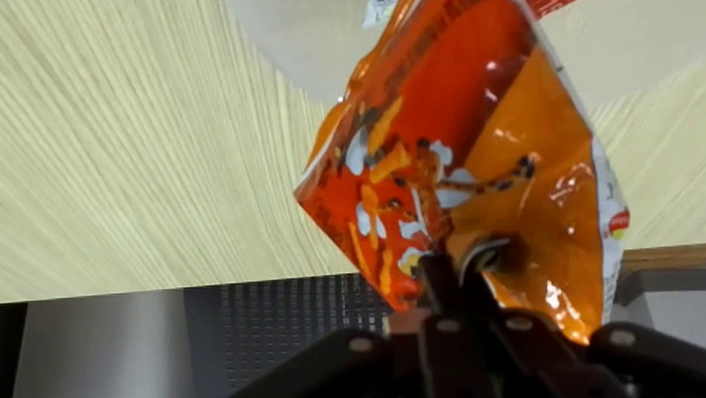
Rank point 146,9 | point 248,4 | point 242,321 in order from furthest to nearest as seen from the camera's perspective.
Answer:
point 242,321, point 146,9, point 248,4

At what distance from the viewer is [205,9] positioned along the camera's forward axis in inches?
12.87

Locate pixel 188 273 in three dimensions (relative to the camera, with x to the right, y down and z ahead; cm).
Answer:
(-16.4, 7.4, 61.6)

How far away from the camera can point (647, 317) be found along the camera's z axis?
2.677 m

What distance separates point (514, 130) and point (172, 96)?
11.30 inches

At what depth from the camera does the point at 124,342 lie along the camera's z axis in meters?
1.693

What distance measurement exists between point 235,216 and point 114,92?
17.1cm

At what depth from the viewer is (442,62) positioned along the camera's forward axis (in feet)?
0.465

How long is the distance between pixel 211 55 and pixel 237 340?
521 mm

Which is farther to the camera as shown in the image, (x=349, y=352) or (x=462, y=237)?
(x=462, y=237)

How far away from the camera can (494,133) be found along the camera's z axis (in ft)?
0.469

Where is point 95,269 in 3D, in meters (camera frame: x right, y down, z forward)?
(-0.246, 0.067, 0.591)

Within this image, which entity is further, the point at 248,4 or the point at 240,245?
the point at 240,245

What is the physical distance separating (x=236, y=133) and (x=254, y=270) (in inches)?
9.09

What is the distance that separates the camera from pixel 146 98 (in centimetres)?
38.3

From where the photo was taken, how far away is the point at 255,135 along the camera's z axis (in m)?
0.427

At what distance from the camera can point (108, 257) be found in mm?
571

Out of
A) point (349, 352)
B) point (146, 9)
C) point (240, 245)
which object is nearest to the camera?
point (349, 352)

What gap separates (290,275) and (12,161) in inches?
11.44

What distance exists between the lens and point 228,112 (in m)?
0.402

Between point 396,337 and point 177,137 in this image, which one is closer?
point 396,337

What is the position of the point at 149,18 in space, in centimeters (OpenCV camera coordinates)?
(-10.6, -9.4, 32.9)

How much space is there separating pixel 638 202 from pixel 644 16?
335 millimetres
